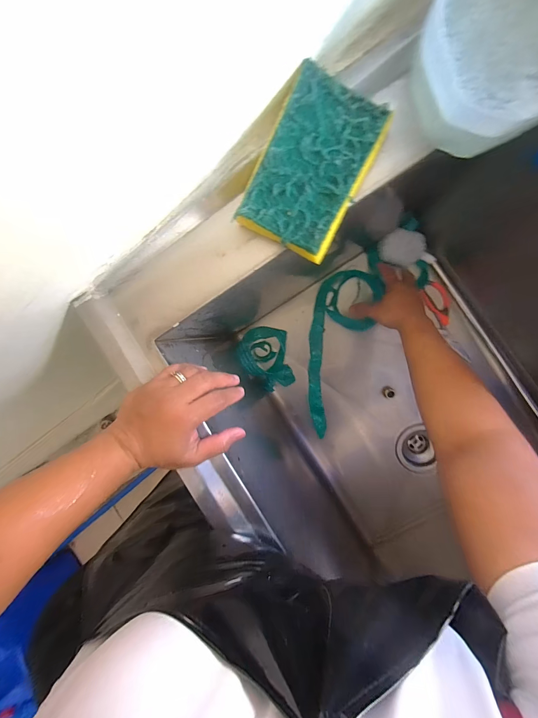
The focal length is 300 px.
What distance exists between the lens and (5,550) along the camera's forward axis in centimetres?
21.6

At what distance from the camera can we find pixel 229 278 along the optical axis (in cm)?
32.5

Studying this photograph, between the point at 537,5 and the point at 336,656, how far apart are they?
48.9 centimetres

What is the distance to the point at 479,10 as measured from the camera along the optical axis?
0.244 m

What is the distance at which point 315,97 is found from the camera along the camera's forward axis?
0.877ft

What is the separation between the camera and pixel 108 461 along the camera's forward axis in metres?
0.291

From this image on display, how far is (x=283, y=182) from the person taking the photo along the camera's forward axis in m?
0.284

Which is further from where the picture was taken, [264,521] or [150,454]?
[264,521]

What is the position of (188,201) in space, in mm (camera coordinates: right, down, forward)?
(-84, -163, 313)

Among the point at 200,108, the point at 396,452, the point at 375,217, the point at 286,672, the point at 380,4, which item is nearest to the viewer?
the point at 286,672

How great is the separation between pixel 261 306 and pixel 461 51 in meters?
0.495

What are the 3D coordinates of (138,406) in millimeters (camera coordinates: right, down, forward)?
(-134, 49, 310)

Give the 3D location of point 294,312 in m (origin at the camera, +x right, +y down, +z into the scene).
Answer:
(0.060, -0.110, 0.713)

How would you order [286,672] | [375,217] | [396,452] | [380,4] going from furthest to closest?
[396,452] → [375,217] → [380,4] → [286,672]

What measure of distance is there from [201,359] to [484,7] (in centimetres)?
44.0

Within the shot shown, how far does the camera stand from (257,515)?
1.136 ft

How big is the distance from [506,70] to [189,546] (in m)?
0.529

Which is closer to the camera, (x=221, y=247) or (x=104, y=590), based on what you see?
(x=221, y=247)

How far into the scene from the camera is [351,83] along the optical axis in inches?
11.64

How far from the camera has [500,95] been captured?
0.248m

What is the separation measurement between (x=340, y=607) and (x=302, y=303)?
584 mm

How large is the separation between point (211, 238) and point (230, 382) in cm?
15.9
